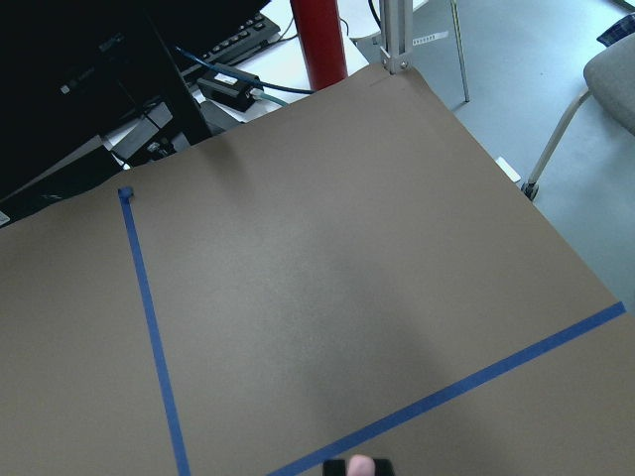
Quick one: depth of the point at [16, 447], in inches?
Looks like 16.7 in.

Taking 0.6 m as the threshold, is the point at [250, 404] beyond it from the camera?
No.

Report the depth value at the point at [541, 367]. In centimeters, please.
Maybe 38.0 cm.

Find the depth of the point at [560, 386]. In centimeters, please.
Roughly 37.0 cm from the viewpoint.

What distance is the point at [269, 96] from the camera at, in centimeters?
70.3 cm or so.

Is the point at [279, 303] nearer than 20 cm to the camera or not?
No.

